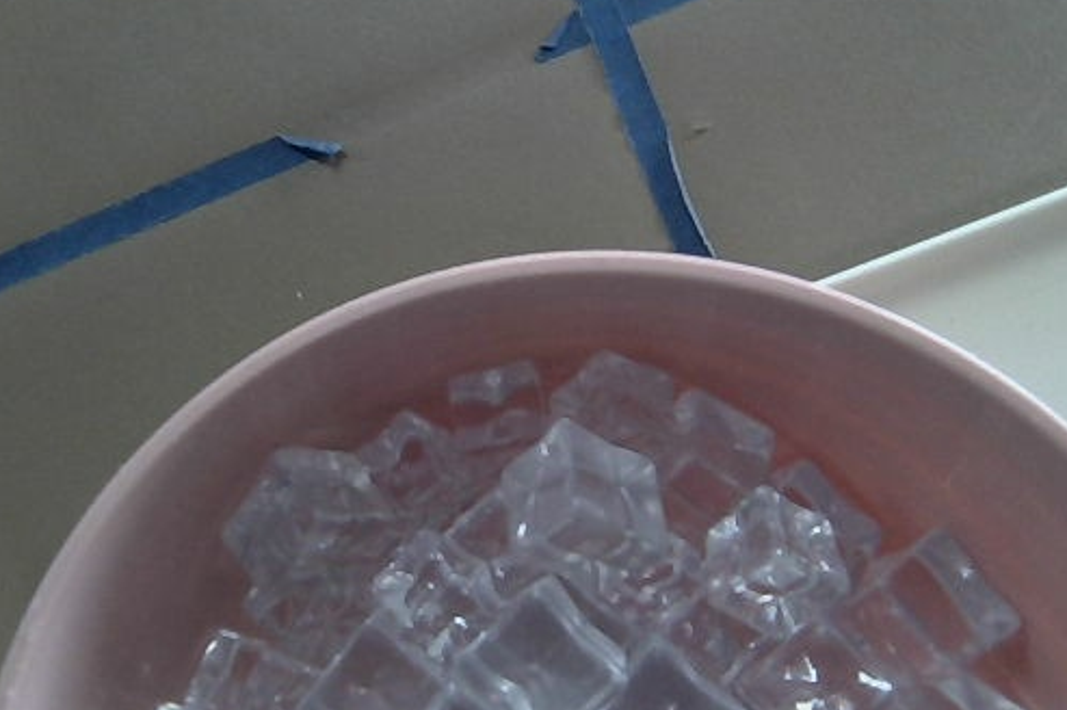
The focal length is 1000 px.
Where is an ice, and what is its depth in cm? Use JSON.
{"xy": [773, 568], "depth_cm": 18.7}
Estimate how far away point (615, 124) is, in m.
0.26
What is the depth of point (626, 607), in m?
0.19
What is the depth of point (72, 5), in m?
0.28
